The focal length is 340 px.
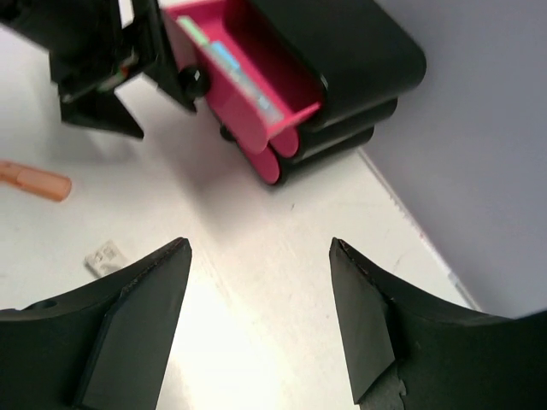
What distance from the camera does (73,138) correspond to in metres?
0.405

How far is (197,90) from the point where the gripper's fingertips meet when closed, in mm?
218

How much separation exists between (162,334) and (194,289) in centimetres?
26.2

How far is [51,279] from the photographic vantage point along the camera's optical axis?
327 mm

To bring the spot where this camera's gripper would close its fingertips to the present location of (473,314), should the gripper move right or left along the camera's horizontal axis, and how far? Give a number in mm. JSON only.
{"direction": "right", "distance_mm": 48}

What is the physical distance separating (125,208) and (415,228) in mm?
426

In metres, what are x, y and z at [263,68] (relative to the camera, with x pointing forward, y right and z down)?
(0.370, -0.011, -0.157)

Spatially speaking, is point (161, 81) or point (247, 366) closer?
point (161, 81)

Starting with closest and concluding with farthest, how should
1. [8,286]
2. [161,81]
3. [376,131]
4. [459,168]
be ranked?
1. [161,81]
2. [8,286]
3. [459,168]
4. [376,131]

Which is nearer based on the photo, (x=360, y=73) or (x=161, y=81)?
(x=161, y=81)

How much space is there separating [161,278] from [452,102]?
0.447 metres

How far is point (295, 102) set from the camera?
1.149 ft

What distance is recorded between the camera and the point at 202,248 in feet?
1.296

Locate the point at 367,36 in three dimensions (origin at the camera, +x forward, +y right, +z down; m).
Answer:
(0.393, 0.111, -0.206)

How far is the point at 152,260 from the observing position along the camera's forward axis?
0.114 metres

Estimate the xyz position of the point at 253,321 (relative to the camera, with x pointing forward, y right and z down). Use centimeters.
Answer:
(37.5, -2.3, 12.5)

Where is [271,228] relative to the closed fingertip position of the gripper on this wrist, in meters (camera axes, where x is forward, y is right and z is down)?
(0.290, 0.003, 0.007)

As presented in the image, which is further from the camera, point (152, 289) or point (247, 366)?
point (247, 366)

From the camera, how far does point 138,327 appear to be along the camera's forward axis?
0.095 metres

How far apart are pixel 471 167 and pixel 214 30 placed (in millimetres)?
369

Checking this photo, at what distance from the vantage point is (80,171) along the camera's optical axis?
1.279ft

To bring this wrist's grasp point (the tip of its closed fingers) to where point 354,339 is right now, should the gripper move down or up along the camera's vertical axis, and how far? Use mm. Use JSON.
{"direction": "down", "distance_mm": 26}

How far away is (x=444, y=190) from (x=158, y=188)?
0.398 meters

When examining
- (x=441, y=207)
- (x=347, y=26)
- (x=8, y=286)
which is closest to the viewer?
(x=8, y=286)

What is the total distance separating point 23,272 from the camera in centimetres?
32.2

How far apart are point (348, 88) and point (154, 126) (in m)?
0.263

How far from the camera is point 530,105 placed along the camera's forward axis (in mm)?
363
